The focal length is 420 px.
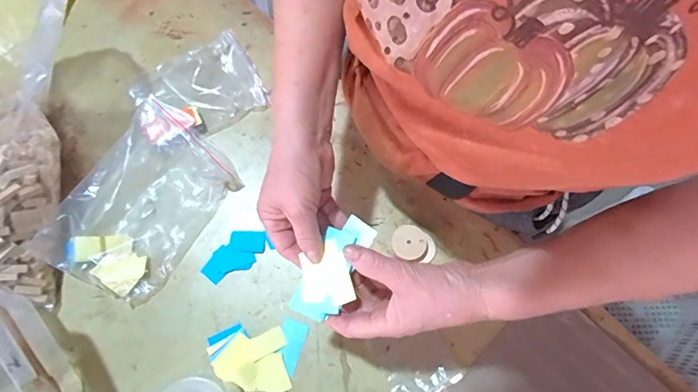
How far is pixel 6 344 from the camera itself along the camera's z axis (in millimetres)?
366

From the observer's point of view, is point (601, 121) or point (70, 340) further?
point (70, 340)

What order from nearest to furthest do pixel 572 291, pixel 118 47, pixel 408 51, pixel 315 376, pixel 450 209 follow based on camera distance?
pixel 408 51, pixel 572 291, pixel 315 376, pixel 450 209, pixel 118 47

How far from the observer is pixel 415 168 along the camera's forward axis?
40.7cm

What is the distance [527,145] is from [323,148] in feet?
0.590

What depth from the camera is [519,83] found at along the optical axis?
0.219m

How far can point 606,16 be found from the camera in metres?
0.170

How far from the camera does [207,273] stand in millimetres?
521

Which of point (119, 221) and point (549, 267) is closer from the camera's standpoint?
point (549, 267)

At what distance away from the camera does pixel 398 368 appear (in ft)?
1.609

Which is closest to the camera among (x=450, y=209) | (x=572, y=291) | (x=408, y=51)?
(x=408, y=51)

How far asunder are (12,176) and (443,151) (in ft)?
1.489

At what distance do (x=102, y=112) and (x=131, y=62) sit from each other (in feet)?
0.283

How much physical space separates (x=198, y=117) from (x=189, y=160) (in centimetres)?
5.8

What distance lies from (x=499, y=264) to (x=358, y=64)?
0.723ft

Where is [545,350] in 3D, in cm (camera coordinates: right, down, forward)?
(23.1, 18.2, 49.6)

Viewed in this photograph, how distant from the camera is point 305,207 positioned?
1.185 ft

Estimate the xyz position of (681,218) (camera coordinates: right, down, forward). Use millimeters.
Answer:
(231, 16, 293)

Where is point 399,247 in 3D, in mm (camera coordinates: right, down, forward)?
(63, 63, 519)

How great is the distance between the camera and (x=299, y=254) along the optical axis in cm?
39.7

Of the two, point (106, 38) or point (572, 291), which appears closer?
point (572, 291)

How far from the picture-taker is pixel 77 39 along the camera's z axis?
60.8 cm

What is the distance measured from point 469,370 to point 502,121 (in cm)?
35.2
